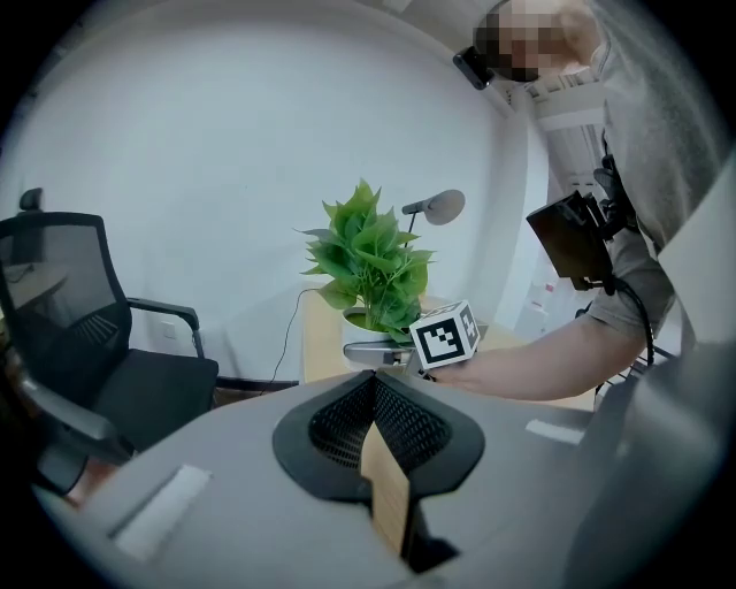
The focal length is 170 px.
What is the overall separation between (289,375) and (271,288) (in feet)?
1.798

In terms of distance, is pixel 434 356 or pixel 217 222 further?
pixel 217 222

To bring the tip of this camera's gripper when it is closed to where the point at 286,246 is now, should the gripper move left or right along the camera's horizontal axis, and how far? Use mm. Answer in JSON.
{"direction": "left", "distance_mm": 378}

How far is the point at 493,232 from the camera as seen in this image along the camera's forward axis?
1093 millimetres

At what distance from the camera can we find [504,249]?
102.7 cm

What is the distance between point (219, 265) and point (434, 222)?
3.002 feet

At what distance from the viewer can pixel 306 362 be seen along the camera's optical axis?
0.955ft

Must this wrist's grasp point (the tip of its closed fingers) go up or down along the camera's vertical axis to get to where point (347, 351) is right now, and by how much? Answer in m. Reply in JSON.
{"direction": "down", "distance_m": 0.040}

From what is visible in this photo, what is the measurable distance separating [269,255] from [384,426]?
802 millimetres

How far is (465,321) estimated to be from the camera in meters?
0.212

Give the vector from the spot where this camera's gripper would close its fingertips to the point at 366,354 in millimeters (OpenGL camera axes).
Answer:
(-14, -41, -144)

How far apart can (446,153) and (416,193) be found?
0.364 meters

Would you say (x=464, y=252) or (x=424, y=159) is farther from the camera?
(x=464, y=252)

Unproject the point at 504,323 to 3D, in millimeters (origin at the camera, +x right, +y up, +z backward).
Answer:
(1055, -246, -1156)

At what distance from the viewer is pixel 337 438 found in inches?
2.71

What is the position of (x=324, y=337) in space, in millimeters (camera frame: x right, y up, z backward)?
(-106, -106, -393)

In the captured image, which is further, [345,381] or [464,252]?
[464,252]

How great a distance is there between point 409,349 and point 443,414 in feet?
0.607

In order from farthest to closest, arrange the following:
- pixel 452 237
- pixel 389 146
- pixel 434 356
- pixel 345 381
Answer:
pixel 452 237 → pixel 389 146 → pixel 434 356 → pixel 345 381

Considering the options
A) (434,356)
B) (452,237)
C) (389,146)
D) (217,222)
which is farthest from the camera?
(452,237)

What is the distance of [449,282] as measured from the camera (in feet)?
3.670

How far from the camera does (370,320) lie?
267mm

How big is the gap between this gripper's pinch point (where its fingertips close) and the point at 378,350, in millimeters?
142

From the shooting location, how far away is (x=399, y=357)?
0.243m

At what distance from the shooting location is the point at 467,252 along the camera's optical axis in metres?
1.100

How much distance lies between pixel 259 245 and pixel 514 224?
153.9 centimetres

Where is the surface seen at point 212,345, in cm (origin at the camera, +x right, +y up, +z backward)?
(-83.8, -28.3, -71.2)
